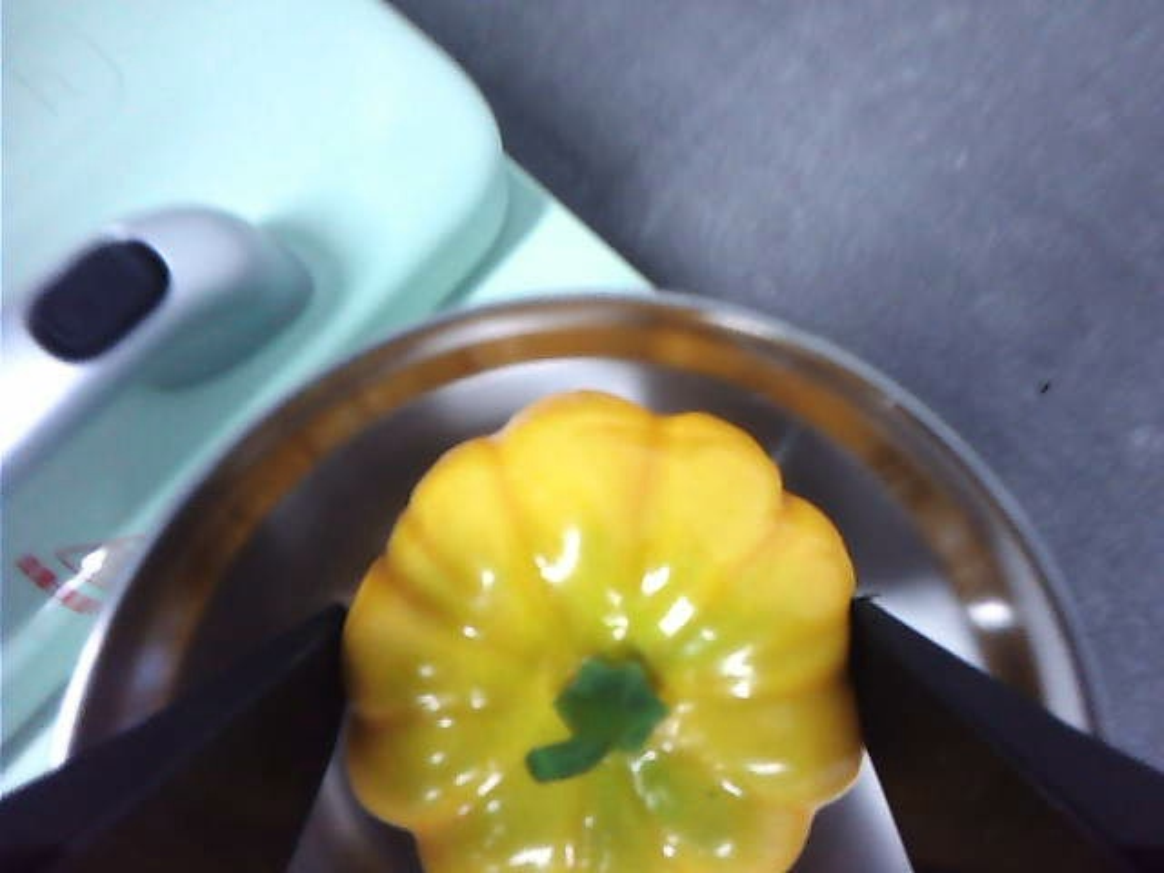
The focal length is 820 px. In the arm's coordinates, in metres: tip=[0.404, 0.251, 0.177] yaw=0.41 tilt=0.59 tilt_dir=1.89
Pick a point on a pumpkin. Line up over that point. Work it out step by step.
Pumpkin: pixel (612, 702)
Where the gripper would land: (603, 630)
Error right in the image ~ 0.000 m
Error up in the image ~ -0.009 m
Image right, in the arm's axes = (cos(yaw), sin(yaw)) = (cos(0.41), sin(0.41)) = (0.917, 0.399)
Image up, in the arm's axes = (-sin(yaw), cos(yaw)) = (-0.399, 0.917)
Move = error right * image right + error up * image up = 0.000 * (0.917, 0.399) + (-0.009) * (-0.399, 0.917) = (0.004, -0.008) m
Goal = tip + move = (0.404, 0.251) + (0.004, -0.008) = (0.408, 0.243) m
Length of the move = sqrt(0.004**2 + (-0.008)**2) = 0.009 m
Lined up before moving (within 0.02 m)? 0.009 < 0.02, so yes
